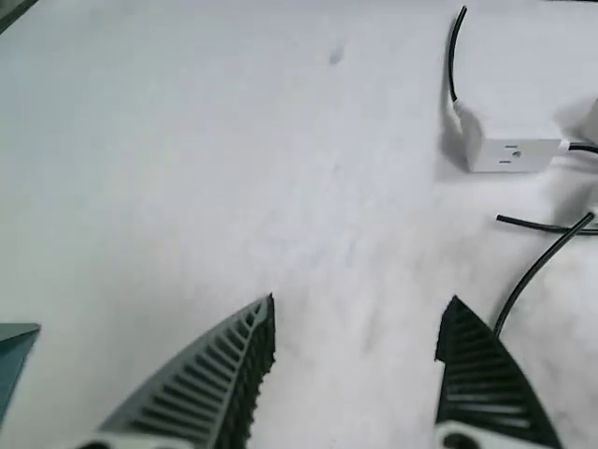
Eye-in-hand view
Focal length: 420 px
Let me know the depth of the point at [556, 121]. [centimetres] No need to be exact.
25 centimetres.
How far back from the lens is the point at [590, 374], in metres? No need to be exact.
0.18 metres.
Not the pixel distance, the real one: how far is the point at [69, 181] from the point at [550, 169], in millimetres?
271 millimetres.
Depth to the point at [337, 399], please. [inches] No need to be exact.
7 inches.
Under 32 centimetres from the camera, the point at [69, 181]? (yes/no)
Yes.
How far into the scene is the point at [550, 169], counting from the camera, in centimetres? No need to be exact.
23 centimetres.
